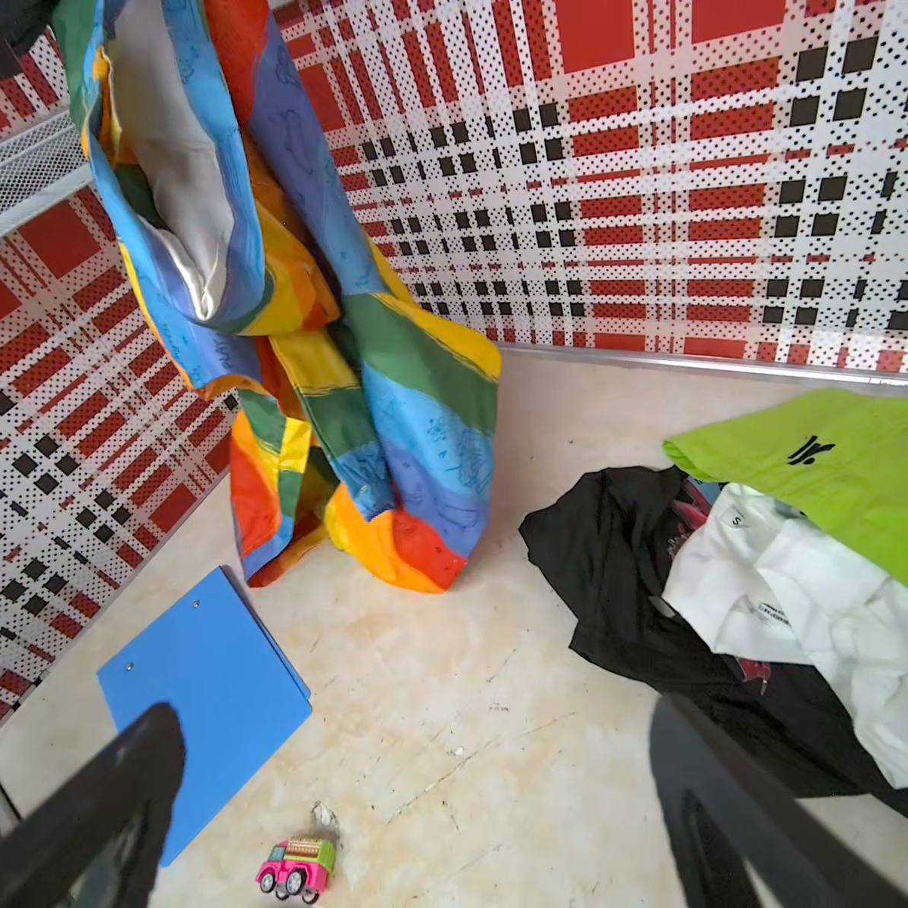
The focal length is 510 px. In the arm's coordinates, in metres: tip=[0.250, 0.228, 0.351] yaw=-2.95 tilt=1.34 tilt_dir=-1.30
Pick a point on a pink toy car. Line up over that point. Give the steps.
Pink toy car: at (294, 872)
Spot straight below the gripper: below the picture
Offset right in the picture: about -0.191 m
Offset up in the picture: about 0.050 m
Picture right, in the arm's axes = (cos(yaw), sin(yaw)) = (cos(-2.95), sin(-2.95)) = (-0.982, -0.190)
Picture up, in the arm's axes = (-sin(yaw), cos(yaw)) = (0.190, -0.982)
Move = offset right * picture right + offset up * picture up = -0.191 * (-0.982, -0.190) + 0.050 * (0.190, -0.982) = (0.197, -0.013) m
Target = tip + move = (0.250, 0.228) + (0.197, -0.013) = (0.447, 0.215) m
Distance to move = sqrt(0.197^2 + (-0.013)^2) = 0.197 m
Already lined up (within 0.02 m)? 0.197 >= 0.02, so no
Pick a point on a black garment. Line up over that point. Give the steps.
Black garment: at (602, 540)
Spot straight below the gripper: below the picture
Offset right in the picture: about 0.077 m
Offset up in the picture: about 0.239 m
Picture right, in the arm's axes = (cos(yaw), sin(yaw)) = (cos(-2.95), sin(-2.95)) = (-0.982, -0.190)
Picture up, in the arm's axes = (-sin(yaw), cos(yaw)) = (0.190, -0.982)
Move = offset right * picture right + offset up * picture up = 0.077 * (-0.982, -0.190) + 0.239 * (0.190, -0.982) = (-0.030, -0.249) m
Target = tip + move = (0.250, 0.228) + (-0.030, -0.249) = (0.220, -0.021) m
Distance to move = sqrt((-0.030)^2 + (-0.249)^2) = 0.251 m
Already lined up (within 0.02 m)? 0.251 >= 0.02, so no
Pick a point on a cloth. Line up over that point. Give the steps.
Cloth: at (284, 316)
Spot straight below the gripper: below the picture
Offset right in the picture: about -0.097 m
Offset up in the picture: about 0.257 m
Picture right, in the arm's axes = (cos(yaw), sin(yaw)) = (cos(-2.95), sin(-2.95)) = (-0.982, -0.190)
Picture up, in the arm's axes = (-sin(yaw), cos(yaw)) = (0.190, -0.982)
Move = offset right * picture right + offset up * picture up = -0.097 * (-0.982, -0.190) + 0.257 * (0.190, -0.982) = (0.144, -0.234) m
Target = tip + move = (0.250, 0.228) + (0.144, -0.234) = (0.394, -0.006) m
Distance to move = sqrt(0.144^2 + (-0.234)^2) = 0.275 m
Already lined up (within 0.02 m)? 0.275 >= 0.02, so no
